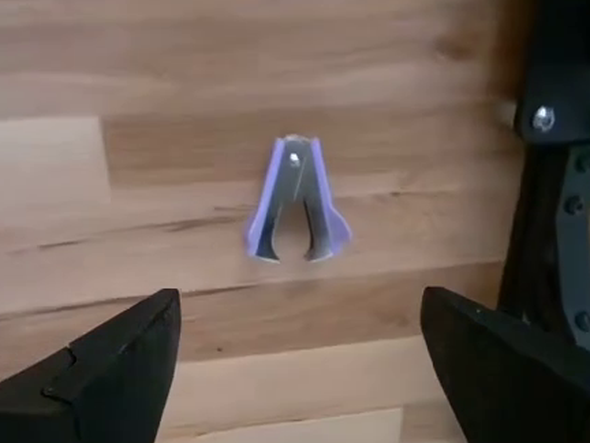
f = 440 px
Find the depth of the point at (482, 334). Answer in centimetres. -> About 8.4 cm
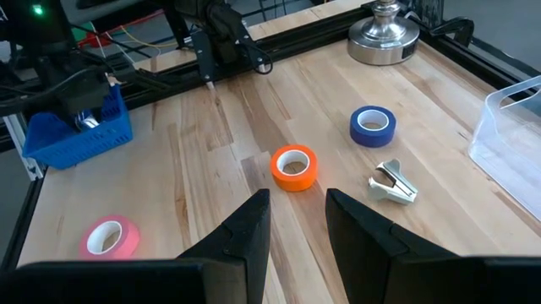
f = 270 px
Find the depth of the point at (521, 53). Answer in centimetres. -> About 176.1 cm
